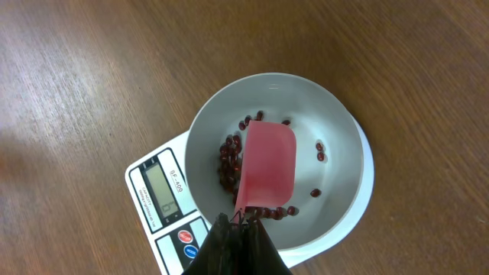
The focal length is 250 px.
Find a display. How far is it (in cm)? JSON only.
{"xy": [158, 182], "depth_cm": 24.4}
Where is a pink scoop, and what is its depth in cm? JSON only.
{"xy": [265, 191], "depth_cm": 13.4}
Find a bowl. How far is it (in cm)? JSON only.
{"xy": [293, 99], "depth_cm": 19.5}
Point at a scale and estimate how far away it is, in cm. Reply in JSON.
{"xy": [176, 225], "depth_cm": 23.4}
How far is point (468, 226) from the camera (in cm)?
21.5
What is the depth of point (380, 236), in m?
0.223
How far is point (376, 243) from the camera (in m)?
0.222
